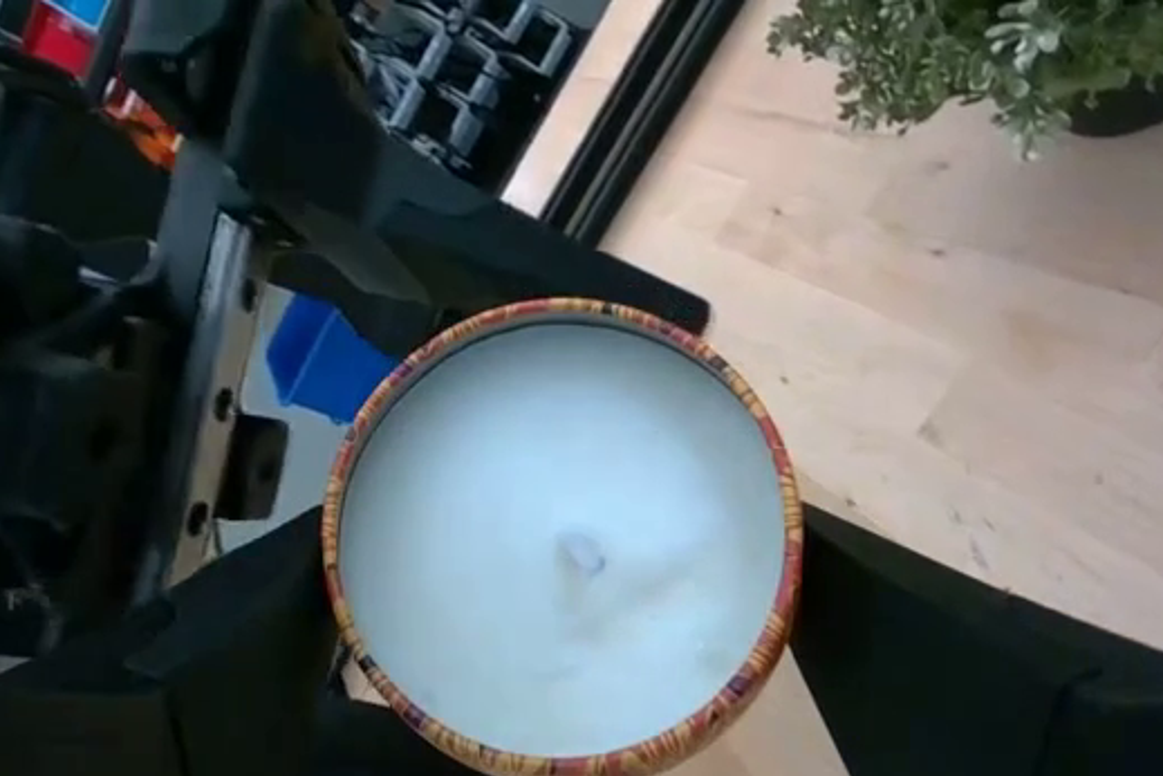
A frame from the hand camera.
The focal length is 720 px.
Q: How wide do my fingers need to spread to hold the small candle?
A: Approximately 5.3 cm.
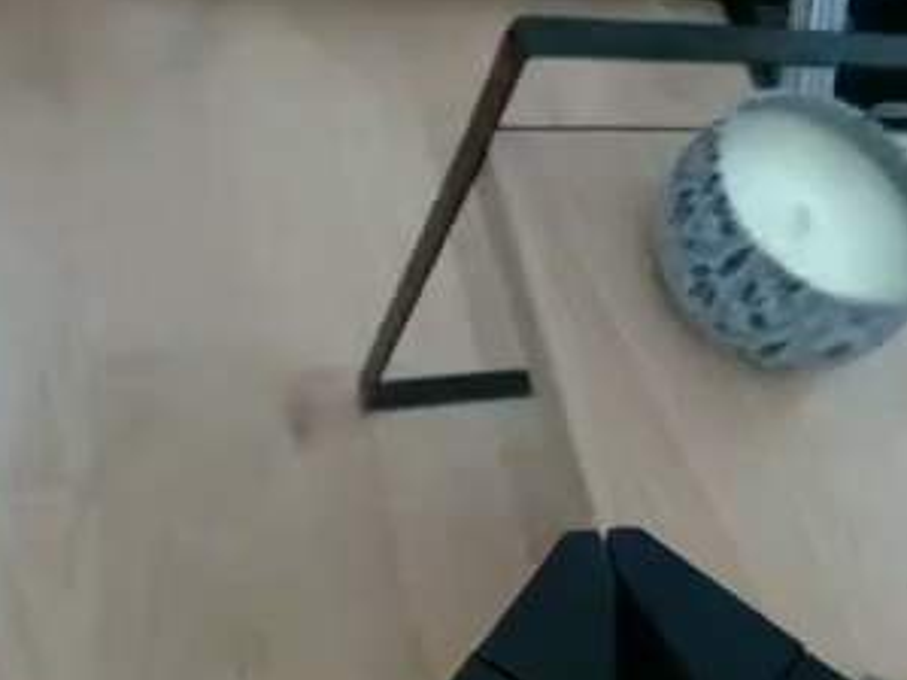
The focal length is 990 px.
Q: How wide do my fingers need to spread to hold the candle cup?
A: Approximately 5.9 cm.
